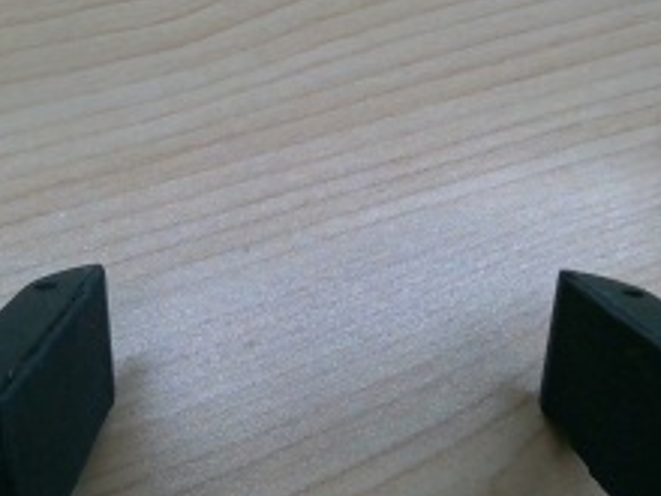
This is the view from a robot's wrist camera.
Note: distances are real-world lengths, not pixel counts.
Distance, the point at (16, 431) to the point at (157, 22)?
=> 11.1 cm.
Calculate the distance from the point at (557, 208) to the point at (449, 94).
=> 3.4 cm.
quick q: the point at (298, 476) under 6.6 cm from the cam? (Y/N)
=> N.
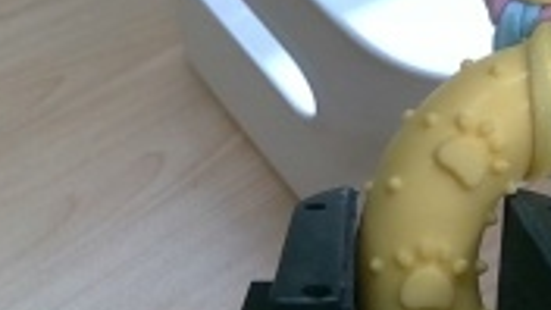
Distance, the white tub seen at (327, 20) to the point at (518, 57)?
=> 9.9 cm.
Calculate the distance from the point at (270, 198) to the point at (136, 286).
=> 7.0 cm.
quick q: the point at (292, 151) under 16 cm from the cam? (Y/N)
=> N.
